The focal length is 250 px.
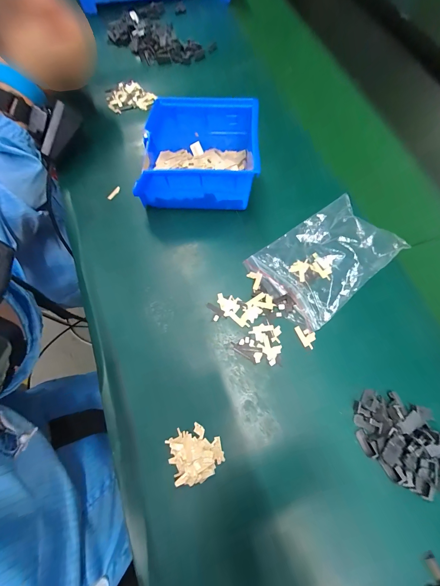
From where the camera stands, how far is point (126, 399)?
241mm

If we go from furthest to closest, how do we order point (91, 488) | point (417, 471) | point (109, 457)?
point (109, 457), point (91, 488), point (417, 471)

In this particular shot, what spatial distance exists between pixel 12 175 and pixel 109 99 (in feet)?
0.67

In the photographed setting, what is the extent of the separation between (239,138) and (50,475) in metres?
0.42

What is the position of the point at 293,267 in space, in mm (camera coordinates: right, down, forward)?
(86, -30, 288)

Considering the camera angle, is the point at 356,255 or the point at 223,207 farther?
the point at 223,207

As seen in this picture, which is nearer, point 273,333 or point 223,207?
point 273,333

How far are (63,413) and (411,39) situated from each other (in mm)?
1482

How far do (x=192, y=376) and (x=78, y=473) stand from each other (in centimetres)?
15.5

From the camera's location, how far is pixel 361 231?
30.1 centimetres

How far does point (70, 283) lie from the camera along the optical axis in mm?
471

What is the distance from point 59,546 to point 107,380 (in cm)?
13.0

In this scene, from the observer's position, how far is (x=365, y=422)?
0.23 m

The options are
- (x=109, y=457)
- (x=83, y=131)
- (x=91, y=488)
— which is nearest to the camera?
(x=91, y=488)

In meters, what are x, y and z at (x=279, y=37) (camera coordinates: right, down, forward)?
(0.123, -0.527, 0.511)

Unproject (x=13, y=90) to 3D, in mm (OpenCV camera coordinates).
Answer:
(-240, -235, 287)

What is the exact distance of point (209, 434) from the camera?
0.23 metres

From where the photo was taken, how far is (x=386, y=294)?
27.2 centimetres

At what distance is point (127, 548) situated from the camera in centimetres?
25.5

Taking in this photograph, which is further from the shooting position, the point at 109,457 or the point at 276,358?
the point at 109,457

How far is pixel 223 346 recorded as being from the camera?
0.26 meters

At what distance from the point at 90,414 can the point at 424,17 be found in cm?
178.8

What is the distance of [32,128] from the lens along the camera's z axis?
0.30 m
